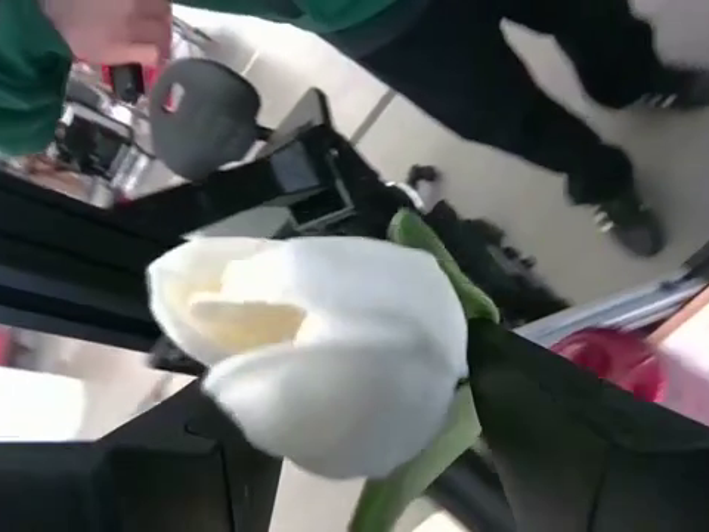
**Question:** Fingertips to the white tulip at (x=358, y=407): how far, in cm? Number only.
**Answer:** 4.0

